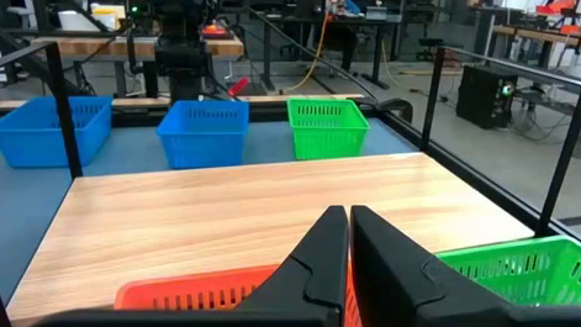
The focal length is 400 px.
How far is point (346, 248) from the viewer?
0.078 m

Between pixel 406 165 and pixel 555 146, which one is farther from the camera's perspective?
pixel 555 146

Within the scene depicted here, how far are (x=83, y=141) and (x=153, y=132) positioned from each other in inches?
7.32

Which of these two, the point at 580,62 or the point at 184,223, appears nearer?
the point at 184,223

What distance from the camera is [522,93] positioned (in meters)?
3.816

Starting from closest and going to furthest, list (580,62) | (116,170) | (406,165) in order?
1. (406,165)
2. (116,170)
3. (580,62)

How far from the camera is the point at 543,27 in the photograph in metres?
3.559

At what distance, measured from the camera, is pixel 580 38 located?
3004mm

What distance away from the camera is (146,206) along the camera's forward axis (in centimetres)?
37.0

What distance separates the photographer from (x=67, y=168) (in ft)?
1.961

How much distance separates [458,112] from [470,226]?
4288 millimetres

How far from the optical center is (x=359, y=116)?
65.6 centimetres

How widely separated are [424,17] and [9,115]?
5244 mm

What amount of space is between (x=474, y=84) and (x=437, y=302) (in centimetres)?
440.4

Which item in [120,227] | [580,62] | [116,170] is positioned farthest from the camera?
[580,62]

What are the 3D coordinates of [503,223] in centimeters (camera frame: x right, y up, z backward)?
(19.1, -5.4, -34.3)

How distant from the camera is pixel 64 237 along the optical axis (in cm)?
32.4

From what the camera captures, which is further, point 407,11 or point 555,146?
point 407,11

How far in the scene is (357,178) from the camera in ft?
1.406

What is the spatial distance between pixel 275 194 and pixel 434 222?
152 mm

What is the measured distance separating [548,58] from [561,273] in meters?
4.389

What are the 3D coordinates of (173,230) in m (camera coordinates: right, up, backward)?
(-0.095, -0.054, -0.335)

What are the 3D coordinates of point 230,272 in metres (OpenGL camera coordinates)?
(-0.040, -0.072, -0.271)
